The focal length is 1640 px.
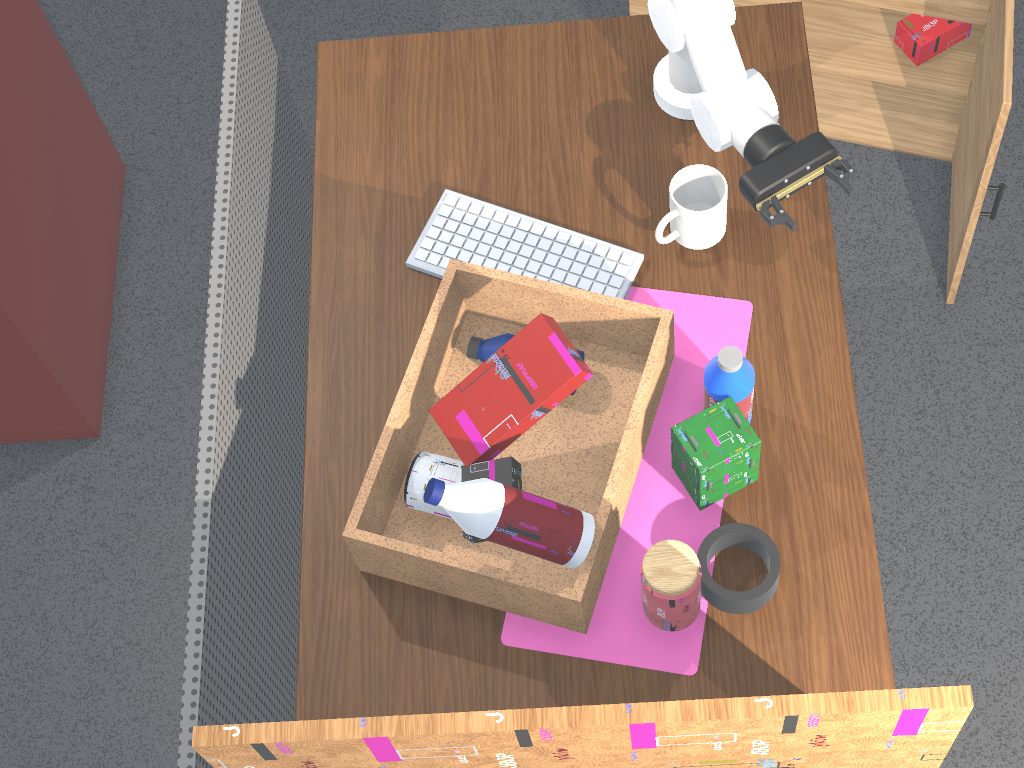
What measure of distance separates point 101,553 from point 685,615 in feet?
5.09

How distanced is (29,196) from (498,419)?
1.34m

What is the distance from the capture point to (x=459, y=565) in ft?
6.36

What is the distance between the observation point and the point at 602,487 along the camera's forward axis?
2092 millimetres

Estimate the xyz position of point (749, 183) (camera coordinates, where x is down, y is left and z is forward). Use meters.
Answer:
(-0.259, -0.307, 2.122)

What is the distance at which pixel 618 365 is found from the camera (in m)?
2.17

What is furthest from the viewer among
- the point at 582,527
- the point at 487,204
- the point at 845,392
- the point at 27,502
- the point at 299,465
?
the point at 27,502

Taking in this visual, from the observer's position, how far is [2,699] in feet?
9.94

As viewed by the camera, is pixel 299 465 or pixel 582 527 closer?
pixel 582 527

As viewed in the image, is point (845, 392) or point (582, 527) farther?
point (845, 392)

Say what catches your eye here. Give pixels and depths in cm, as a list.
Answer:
- keyboard [520, 247]: 225.2 cm

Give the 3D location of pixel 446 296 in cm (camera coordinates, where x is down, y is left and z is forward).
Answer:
(-11.2, 8.4, 210.8)

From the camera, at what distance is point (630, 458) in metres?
2.01

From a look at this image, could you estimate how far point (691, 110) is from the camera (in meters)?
2.23

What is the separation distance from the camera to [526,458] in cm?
212.0

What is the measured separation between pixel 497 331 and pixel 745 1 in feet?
3.89

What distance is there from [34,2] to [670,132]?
136.9 centimetres

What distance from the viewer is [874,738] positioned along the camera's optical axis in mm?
1623
